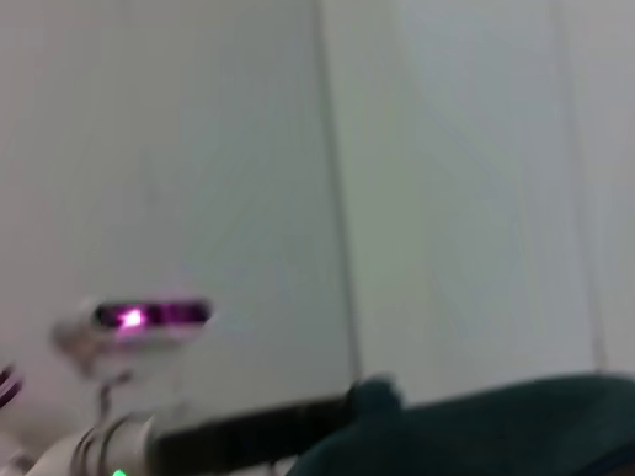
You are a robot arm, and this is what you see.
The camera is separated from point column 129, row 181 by 134.0 cm.
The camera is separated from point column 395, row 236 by 113.1 cm.
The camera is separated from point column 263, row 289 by 139.5 cm.
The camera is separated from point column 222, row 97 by 134.0 cm.
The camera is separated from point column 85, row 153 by 132.5 cm.
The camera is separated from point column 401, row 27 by 99.8 cm.
